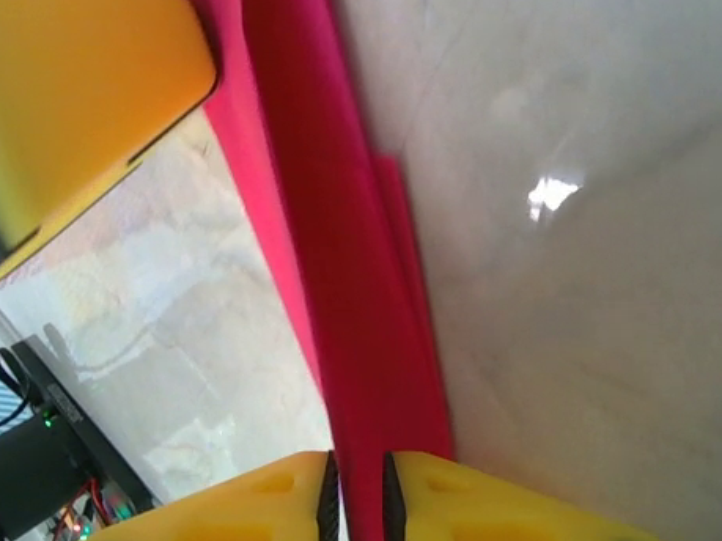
Find the distance between the spot at pixel <194, 280> and the camera.
5.8 inches.

Compute the depth of the spot at pixel <397, 187> in camera coordinates.
3.1 inches.

Can you tell how far the spot at pixel <228, 164> is from the camera?
4.2 inches.

which is deeper the spot at pixel <62, 309> or the spot at pixel <414, 92>
The spot at pixel <62, 309>.

Where along the depth axis is the spot at pixel <455, 382>, counting from the camera?
3.5 inches.

